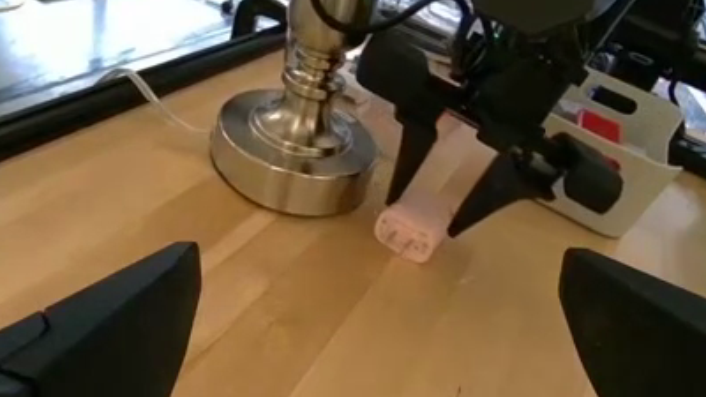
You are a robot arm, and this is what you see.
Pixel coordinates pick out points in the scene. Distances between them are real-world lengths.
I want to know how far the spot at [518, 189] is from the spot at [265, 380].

20.1 cm.

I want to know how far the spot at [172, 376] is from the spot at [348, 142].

34.7 cm.

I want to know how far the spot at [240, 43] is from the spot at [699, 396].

59.1 cm.

